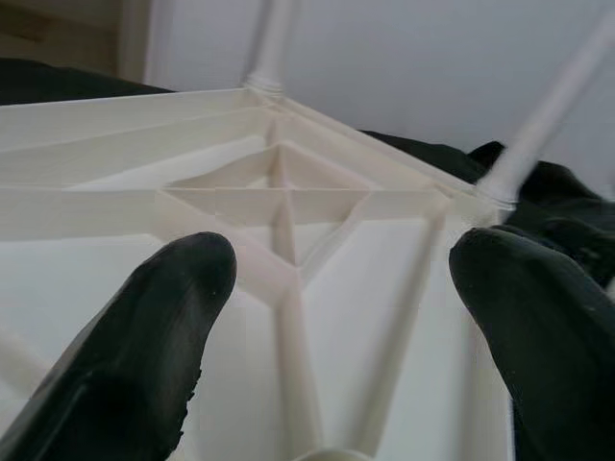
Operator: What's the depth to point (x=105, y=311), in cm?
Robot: It's roughly 6.7 cm from the lens.
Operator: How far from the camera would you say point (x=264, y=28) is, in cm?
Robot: Approximately 43.2 cm.
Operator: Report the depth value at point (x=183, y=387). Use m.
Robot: Looks like 0.072 m.
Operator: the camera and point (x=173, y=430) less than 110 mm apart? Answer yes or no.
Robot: Yes
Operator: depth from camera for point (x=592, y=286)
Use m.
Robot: Maybe 0.068 m.
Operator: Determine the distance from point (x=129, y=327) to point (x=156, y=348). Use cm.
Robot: That's roughly 0.6 cm.
